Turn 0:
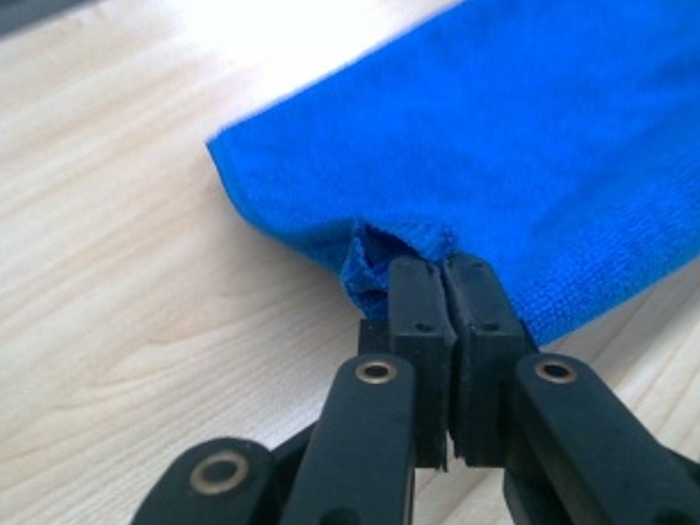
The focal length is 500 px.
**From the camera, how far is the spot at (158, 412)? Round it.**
0.17 m

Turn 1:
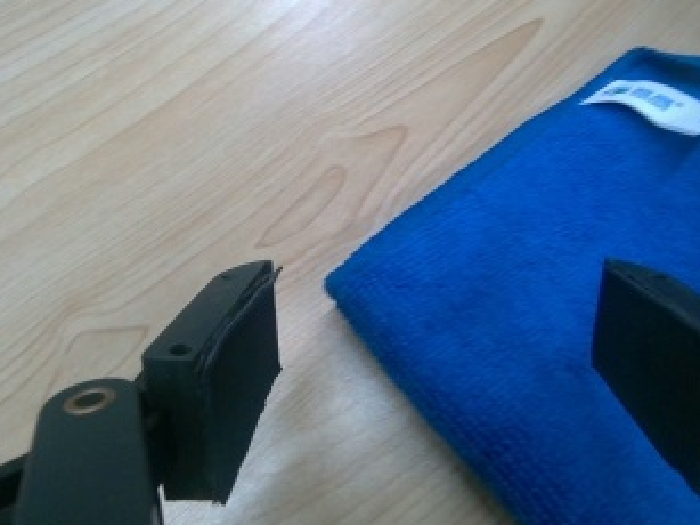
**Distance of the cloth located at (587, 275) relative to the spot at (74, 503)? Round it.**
0.11 m

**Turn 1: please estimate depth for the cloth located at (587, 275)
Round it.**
0.12 m

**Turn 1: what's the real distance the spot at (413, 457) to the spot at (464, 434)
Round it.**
0.02 m

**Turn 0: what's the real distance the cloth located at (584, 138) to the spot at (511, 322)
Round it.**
0.16 m

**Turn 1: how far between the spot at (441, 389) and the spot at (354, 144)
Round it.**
0.08 m

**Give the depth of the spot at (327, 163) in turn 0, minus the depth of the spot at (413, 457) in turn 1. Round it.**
0.08 m

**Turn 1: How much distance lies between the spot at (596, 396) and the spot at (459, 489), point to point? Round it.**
0.04 m

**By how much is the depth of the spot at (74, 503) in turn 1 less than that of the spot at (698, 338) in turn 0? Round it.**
0.12 m

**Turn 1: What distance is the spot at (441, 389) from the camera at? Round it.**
0.11 m

